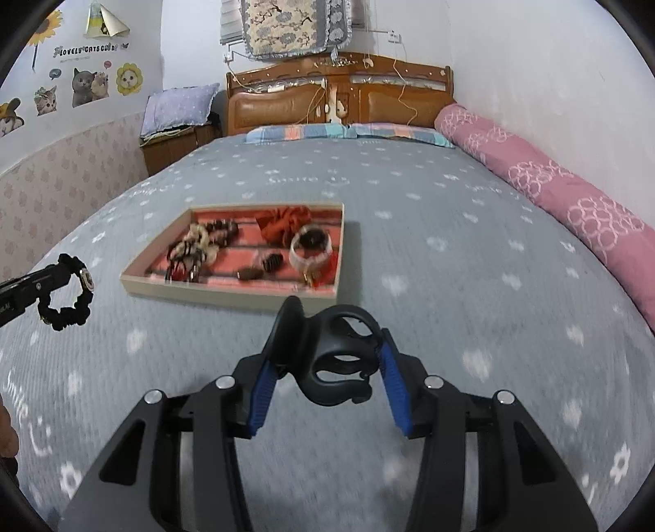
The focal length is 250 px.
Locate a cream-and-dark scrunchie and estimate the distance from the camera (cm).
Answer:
(196, 247), 34.8 cm

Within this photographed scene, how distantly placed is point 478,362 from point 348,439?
15.3 cm

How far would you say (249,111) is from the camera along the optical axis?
158.0 centimetres

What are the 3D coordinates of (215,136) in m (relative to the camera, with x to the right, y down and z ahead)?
(-0.905, -1.066, 1.682)

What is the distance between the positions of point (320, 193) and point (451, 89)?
1.804m

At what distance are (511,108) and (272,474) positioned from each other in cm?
157.8

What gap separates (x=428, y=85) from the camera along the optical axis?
1.465 meters

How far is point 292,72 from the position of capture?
1491 millimetres

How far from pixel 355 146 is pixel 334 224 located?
0.860 meters

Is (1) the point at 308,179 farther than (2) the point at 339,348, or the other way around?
(1) the point at 308,179

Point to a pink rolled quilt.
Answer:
[552,184]

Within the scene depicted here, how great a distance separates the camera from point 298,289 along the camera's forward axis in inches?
12.35

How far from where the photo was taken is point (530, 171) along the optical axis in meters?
0.636

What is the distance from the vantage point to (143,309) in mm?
282

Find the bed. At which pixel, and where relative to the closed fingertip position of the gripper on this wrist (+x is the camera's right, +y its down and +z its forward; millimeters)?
(409, 266), offset (115, -39, 219)

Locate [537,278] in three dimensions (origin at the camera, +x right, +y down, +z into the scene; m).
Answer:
(0.346, 0.017, 0.311)

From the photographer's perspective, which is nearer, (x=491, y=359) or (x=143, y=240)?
(x=491, y=359)

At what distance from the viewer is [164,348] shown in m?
0.235

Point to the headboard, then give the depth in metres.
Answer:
(339, 94), 1.518 metres

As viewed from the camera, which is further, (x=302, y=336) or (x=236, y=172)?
(x=236, y=172)

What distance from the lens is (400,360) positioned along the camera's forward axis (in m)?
0.089
